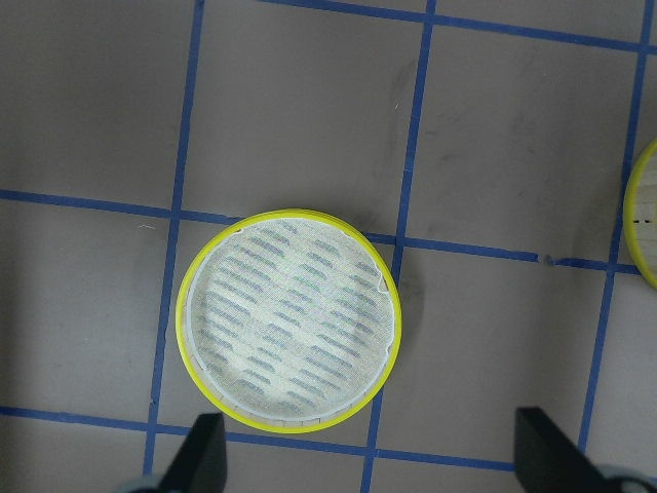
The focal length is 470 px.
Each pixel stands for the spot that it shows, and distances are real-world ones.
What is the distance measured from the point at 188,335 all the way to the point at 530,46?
0.467 metres

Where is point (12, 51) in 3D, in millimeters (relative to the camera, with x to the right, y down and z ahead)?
(-340, -202, 497)

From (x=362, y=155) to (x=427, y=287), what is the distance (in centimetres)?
16.0

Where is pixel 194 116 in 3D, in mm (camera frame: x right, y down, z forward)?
(-149, -135, 506)

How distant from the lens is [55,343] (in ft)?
1.699

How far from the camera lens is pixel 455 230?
1.703 ft

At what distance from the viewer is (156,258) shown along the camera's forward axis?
51.3 centimetres

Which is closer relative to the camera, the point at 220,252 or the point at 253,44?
the point at 220,252

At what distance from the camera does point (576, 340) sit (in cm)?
53.0

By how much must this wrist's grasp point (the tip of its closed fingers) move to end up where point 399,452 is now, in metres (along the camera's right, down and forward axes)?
(0.062, 0.175, 0.374)

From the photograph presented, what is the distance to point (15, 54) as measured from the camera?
49.8 cm

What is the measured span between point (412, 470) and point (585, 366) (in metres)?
0.228

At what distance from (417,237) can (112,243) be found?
33.0cm

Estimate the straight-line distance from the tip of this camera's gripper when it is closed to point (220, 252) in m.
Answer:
0.339

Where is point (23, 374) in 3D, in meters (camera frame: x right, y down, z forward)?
(-0.343, 0.144, 0.520)

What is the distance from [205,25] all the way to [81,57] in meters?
0.136

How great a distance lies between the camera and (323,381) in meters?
0.496

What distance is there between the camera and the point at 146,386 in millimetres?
522

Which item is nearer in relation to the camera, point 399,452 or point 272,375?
point 272,375

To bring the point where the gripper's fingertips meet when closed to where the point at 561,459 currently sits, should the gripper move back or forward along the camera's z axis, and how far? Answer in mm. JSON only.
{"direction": "back", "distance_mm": 43}

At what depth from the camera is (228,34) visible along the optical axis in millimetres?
501

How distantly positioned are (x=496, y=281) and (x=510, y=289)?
18 mm

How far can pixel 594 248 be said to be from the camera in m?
0.524

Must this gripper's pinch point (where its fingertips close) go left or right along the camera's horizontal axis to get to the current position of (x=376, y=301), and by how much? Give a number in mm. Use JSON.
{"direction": "right", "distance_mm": 32}
